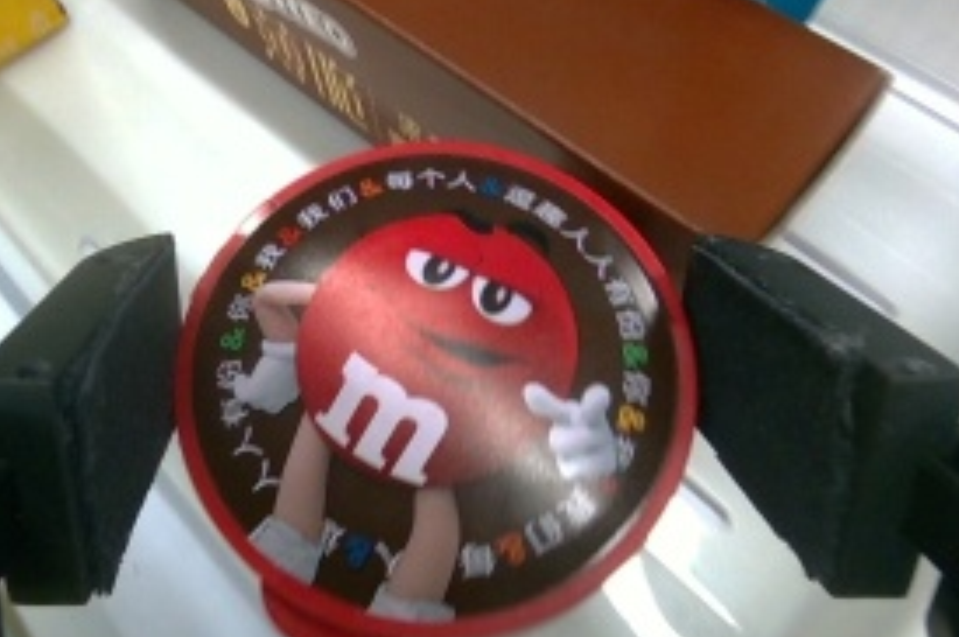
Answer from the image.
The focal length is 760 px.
Width-wise, the red candy tin comes in at 5.8 cm.
Of the red candy tin and the brown box, nearest the camera position is the red candy tin.
